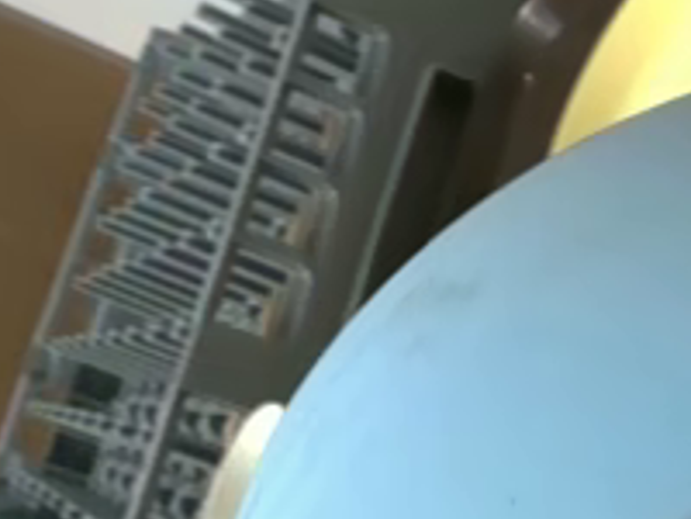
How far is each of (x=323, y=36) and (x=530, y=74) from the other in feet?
0.316

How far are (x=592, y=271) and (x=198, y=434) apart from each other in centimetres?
42.0

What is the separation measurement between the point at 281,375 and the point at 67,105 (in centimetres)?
74.3

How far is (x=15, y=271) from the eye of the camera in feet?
3.686

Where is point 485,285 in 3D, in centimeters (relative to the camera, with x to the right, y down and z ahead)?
(1.1, 0.2, 8.9)

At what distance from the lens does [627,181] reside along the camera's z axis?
3.47 inches

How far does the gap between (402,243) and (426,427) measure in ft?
1.466

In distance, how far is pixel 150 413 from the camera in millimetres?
816

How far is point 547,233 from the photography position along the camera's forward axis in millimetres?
89

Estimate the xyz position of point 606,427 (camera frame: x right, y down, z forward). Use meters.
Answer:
(0.015, 0.010, 0.069)

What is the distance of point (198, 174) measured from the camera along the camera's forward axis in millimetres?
689

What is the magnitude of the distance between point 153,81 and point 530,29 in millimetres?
534

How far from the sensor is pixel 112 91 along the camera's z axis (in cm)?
118.0

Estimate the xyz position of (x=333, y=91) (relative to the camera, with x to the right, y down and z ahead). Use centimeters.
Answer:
(-0.7, -7.7, 52.6)

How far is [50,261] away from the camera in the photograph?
1.140m

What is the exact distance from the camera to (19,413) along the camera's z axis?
2.996 feet

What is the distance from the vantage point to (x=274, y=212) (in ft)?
1.723

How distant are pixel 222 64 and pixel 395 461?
0.714 m
